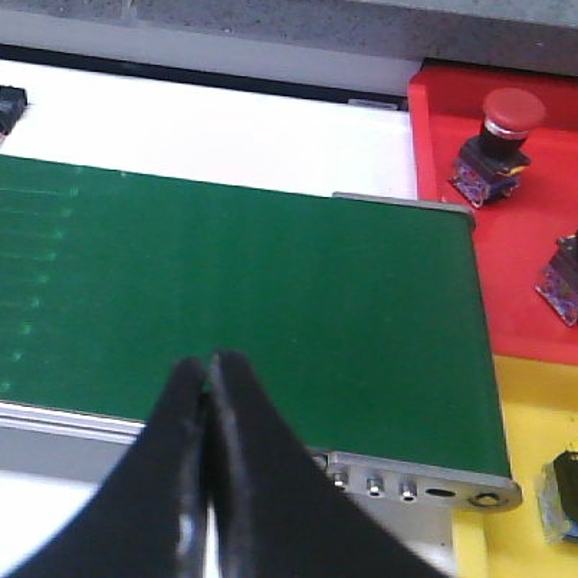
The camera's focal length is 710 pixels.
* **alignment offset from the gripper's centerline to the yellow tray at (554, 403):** right: 19 cm, down: 16 cm
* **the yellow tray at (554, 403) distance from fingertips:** 34 cm
